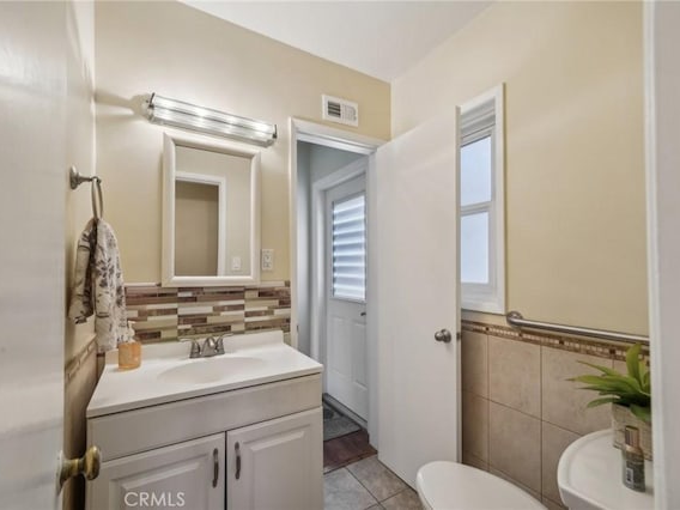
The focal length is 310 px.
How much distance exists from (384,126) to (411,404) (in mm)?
1776

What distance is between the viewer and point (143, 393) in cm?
106

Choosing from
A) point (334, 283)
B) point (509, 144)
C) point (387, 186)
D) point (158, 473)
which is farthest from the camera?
point (334, 283)

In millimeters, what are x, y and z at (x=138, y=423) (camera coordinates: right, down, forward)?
(-652, 544, 1012)

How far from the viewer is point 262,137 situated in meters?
1.70

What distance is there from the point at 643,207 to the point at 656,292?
3.45 ft

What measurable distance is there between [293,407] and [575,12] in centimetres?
195

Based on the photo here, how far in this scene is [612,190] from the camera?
1.14 m

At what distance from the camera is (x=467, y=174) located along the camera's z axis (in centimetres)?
185

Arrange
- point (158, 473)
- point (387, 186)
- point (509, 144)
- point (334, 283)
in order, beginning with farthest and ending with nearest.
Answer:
point (334, 283) → point (387, 186) → point (509, 144) → point (158, 473)

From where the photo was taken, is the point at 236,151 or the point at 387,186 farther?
the point at 387,186

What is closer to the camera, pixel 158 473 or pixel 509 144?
pixel 158 473

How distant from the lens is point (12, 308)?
11.9 inches

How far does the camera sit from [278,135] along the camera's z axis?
1.78 m

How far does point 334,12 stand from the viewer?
1.60 metres

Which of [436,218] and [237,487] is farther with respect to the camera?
[436,218]

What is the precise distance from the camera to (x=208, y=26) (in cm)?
162

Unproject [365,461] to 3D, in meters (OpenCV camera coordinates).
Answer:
(0.16, 1.32, 2.01)

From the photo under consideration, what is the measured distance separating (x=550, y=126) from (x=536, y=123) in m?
0.06

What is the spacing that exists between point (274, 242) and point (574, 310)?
1.42 m

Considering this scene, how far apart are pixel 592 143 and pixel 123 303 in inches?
73.7

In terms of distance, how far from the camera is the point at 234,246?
1646 mm

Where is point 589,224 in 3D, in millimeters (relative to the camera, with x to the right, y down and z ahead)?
(949, -116, 1197)
